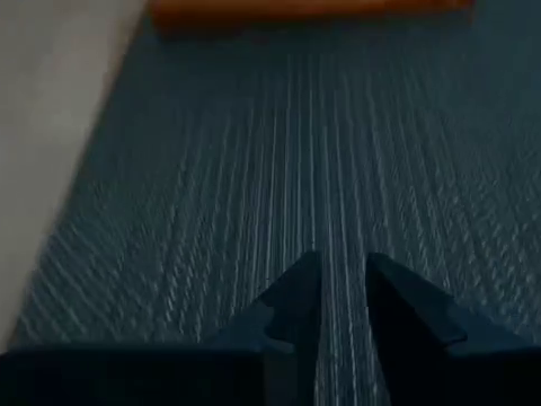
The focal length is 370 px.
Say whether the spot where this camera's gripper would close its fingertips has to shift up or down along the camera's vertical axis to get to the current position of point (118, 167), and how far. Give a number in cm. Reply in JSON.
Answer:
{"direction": "up", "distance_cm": 3.9}

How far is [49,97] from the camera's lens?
0.26 meters

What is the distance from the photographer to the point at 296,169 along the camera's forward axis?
0.20 m

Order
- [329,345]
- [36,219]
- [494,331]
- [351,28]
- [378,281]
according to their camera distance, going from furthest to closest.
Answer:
[351,28]
[36,219]
[329,345]
[378,281]
[494,331]

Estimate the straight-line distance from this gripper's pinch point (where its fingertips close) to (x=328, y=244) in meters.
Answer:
0.07

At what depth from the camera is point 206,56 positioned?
27.1 centimetres

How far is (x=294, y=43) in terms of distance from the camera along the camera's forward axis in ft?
0.88

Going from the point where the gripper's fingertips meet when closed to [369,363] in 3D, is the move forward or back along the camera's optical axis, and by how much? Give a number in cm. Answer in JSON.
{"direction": "forward", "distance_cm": 3.5}

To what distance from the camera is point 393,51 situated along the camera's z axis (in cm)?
25.0

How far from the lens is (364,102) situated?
225mm

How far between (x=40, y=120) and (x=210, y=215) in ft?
0.47

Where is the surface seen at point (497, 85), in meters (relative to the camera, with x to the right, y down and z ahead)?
(0.144, -0.075, 0.218)

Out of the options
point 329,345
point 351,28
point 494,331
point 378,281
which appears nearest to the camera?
point 494,331

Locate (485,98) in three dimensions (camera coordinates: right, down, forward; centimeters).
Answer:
(13.3, -6.5, 21.4)

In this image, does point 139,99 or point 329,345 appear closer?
point 329,345

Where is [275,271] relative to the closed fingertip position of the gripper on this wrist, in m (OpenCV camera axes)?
(-0.019, 0.013, 0.063)

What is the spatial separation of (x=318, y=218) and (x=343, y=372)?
7.2cm

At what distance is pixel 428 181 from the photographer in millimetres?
187

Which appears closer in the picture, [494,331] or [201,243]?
[494,331]

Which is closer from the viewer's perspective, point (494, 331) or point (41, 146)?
point (494, 331)

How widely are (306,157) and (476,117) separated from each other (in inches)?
4.14

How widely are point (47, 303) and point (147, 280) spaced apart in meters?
0.05

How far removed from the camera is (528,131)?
195mm

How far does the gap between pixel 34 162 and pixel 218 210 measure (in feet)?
0.39

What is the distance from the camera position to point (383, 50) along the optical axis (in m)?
0.25

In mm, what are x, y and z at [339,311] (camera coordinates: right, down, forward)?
(30, 47, 156)

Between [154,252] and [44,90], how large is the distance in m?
0.16
